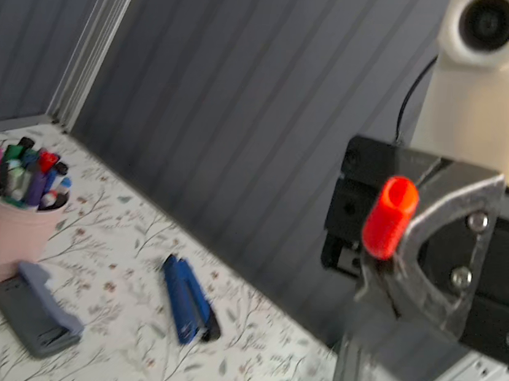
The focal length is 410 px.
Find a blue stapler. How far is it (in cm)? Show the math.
Position in the image: (194, 318)
Edge pixels: (180, 258), (198, 331)
Size in the image = sqrt((198 - 180)^2 + (331 - 258)^2) = 75 px
True size: about 12.3 cm
Distance from the camera = focal length * true size / size in the image = 410 * 12.3 / 75 = 67.2 cm
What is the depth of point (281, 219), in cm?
83.1
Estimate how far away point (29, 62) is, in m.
0.723
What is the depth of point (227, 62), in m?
0.779
